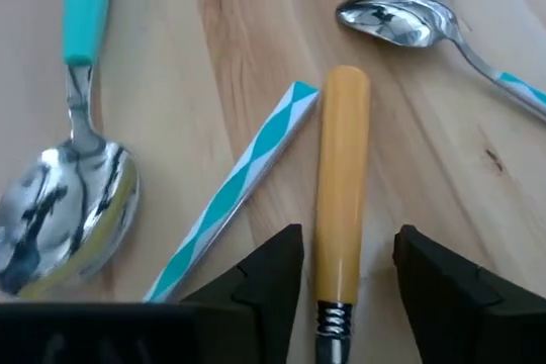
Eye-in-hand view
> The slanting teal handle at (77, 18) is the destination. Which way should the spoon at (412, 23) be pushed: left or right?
Left
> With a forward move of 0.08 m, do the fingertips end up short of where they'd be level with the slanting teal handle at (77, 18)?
No
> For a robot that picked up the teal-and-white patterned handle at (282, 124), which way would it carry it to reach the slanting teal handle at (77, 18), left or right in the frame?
Left
